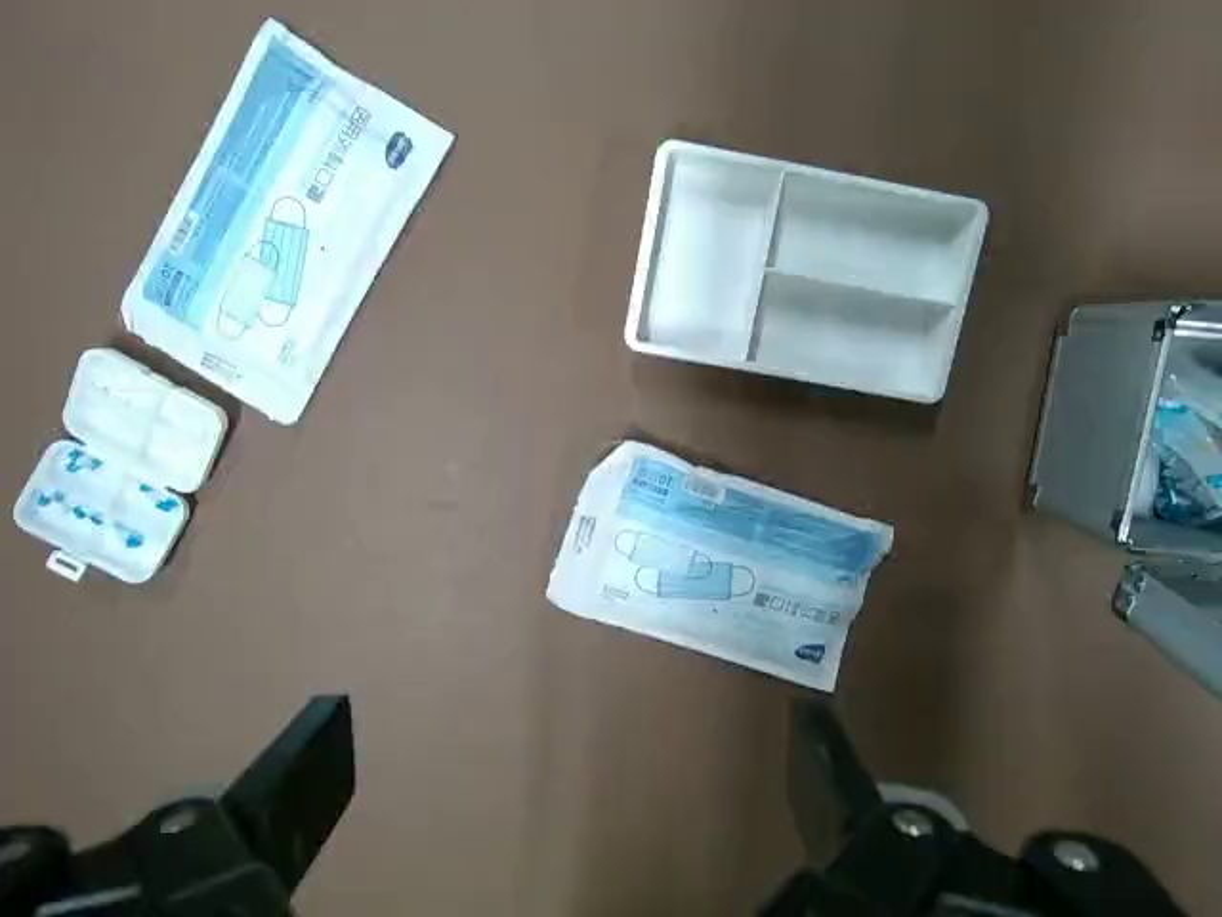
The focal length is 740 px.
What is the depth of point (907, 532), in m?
0.585
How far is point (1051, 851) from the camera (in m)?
0.090
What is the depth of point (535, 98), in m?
0.525
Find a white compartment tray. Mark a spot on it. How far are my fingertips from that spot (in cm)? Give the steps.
Where the fingertips would meet: pixel (575, 709), depth ≈ 15.6 cm
White compartment tray: pixel (778, 268), depth ≈ 53.6 cm
Forward = object depth - fingertip depth = 53.6 - 15.6 = 38.0 cm
Right of the fingertips ≈ 12.7 cm
Down from the fingertips ≈ -19.6 cm
Total distance = sqrt(forward^2 + right^2 + down^2) = sqrt(38.0^2 + 12.7^2 + (-19.6)^2) = 44.6 cm
